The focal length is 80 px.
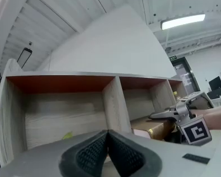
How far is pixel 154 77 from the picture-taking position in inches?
13.49

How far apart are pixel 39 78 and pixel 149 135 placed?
0.985 ft

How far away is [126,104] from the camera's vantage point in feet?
1.270

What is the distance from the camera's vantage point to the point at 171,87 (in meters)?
0.559

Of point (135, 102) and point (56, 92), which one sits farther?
point (135, 102)

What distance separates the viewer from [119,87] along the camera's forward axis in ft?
0.797

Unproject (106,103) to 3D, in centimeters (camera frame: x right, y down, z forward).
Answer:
(-1.5, 5.9, 31.7)

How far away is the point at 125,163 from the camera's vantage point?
7.0cm

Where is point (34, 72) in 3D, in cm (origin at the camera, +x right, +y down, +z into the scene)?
(-17.8, -3.9, 15.6)

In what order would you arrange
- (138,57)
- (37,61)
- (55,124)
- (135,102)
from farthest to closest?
(37,61)
(138,57)
(135,102)
(55,124)

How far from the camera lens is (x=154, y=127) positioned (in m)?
0.188

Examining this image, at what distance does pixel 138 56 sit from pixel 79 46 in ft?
3.318

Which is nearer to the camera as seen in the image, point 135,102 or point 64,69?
point 135,102

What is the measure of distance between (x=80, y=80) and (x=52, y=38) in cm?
203.8

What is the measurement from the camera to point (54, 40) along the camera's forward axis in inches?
60.82

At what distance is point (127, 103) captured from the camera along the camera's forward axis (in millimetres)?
390

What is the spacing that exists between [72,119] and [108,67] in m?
0.751
